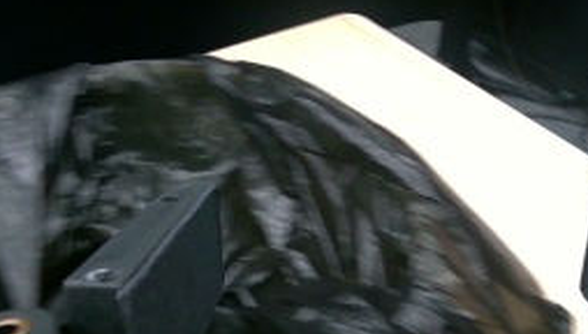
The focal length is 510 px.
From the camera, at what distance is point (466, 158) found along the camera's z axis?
0.481 m

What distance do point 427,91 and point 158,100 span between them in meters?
0.402

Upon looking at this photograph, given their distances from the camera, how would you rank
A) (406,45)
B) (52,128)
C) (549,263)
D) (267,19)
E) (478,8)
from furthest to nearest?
(478,8) → (267,19) → (406,45) → (549,263) → (52,128)

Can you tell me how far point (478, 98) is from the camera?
55.7 centimetres

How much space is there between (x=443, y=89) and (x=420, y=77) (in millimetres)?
36

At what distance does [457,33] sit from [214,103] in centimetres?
152.0

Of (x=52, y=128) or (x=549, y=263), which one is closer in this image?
(x=52, y=128)

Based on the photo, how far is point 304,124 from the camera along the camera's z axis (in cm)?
22.1

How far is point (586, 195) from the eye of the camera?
16.98 inches

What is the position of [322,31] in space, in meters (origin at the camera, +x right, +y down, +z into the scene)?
(0.042, -0.189, 0.703)

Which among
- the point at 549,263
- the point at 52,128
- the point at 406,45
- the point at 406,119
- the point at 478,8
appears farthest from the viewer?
the point at 478,8

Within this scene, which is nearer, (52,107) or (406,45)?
(52,107)

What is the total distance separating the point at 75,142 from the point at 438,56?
1601 millimetres

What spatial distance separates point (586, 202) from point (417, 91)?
226 millimetres

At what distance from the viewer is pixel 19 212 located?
0.201m

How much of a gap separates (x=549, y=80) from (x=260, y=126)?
1618 millimetres

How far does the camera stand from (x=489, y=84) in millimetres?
1660

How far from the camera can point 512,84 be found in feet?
5.394

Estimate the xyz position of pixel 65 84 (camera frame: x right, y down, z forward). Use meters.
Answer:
(-0.099, -0.036, 0.234)

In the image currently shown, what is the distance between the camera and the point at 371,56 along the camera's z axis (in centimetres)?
64.4

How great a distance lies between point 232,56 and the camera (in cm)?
66.3

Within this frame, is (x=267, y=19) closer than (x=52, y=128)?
No

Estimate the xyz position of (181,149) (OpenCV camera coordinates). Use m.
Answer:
(-0.050, -0.008, 0.236)
